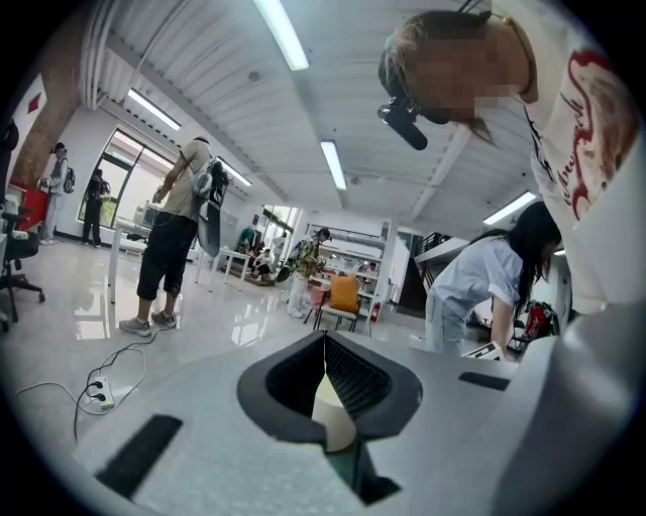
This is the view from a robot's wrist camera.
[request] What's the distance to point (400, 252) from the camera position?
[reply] Around 17.4ft.
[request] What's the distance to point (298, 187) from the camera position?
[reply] Around 13.2ft.
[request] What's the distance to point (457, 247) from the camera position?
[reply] Around 13.4ft.
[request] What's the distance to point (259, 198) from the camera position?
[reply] Around 16.1ft.
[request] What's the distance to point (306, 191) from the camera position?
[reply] Around 13.6ft.
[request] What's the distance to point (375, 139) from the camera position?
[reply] Around 6.2ft.
